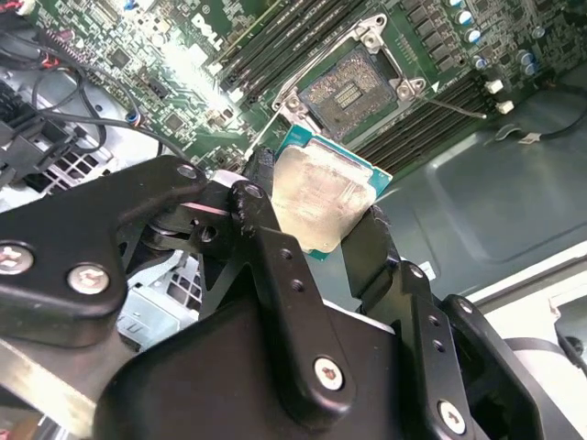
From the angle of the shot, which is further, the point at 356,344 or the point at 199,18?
the point at 199,18

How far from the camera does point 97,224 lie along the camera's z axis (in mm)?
72

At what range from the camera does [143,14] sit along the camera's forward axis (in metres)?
0.250

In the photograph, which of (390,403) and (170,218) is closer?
(390,403)

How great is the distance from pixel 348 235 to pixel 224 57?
182 mm

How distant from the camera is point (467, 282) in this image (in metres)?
0.210

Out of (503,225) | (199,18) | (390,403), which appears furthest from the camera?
(199,18)

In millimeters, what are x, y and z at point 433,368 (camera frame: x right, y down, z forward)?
(30, 32, 76)

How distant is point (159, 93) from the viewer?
0.925 ft

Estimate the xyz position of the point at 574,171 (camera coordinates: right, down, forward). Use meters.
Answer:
(0.170, -0.028, 0.216)

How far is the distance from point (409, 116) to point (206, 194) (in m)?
0.225

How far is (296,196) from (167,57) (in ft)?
0.620

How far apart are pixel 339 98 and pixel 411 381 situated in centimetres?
24.2

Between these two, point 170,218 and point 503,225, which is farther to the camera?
point 503,225

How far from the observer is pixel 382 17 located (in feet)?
0.815

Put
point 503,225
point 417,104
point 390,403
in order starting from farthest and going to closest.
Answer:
point 417,104, point 503,225, point 390,403

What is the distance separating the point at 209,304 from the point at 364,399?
0.048 meters

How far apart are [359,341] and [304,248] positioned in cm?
8.1

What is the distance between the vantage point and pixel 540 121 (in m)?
0.257

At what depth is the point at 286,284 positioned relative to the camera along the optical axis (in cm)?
7.7

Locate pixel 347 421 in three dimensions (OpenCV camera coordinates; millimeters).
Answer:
(10, 35, 63)

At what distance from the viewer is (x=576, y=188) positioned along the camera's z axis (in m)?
0.208

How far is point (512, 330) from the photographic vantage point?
1.118 ft
